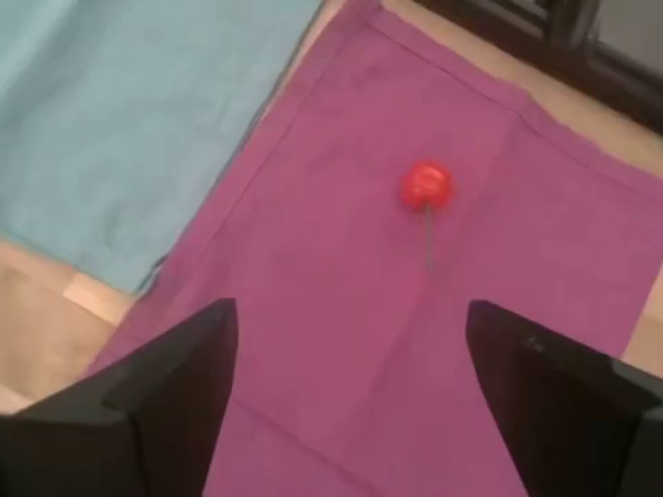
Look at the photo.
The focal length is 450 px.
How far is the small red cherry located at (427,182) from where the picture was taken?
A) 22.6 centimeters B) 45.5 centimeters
A
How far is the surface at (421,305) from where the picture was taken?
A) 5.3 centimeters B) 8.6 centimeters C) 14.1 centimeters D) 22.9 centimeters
D
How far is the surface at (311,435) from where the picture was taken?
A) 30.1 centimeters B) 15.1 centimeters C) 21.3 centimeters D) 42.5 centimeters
C
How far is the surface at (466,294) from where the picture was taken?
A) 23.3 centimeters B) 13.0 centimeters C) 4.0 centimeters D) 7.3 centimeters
A
